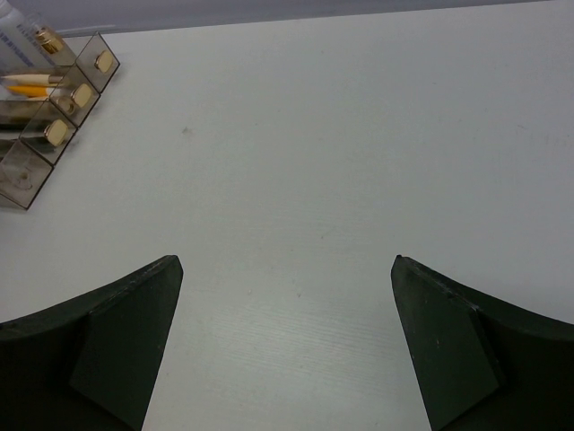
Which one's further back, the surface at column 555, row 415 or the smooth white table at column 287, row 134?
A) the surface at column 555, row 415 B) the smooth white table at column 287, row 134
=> B) the smooth white table at column 287, row 134
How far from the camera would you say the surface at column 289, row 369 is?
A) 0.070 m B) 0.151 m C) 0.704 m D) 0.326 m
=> D) 0.326 m
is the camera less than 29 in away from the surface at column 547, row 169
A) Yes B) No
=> A) Yes
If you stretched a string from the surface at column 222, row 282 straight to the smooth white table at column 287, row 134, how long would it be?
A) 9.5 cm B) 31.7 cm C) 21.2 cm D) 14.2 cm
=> C) 21.2 cm
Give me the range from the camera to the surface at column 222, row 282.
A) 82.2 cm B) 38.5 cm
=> B) 38.5 cm
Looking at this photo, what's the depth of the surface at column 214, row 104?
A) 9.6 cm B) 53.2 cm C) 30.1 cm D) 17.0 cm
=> B) 53.2 cm
